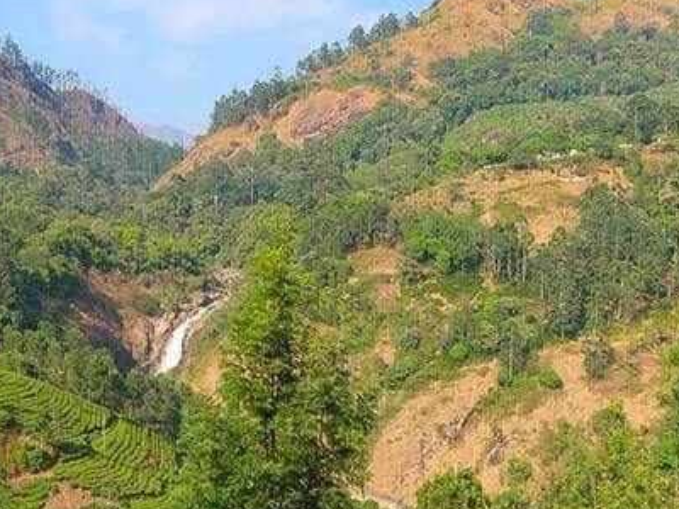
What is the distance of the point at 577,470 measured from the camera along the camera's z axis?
3498 cm

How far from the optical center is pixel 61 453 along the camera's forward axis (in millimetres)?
71602

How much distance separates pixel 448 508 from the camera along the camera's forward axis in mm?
35223

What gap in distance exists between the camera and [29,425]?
71.1m

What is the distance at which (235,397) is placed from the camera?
45.5ft

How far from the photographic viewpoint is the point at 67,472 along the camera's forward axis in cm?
6859

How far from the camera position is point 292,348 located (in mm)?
14184

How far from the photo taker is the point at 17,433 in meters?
69.9
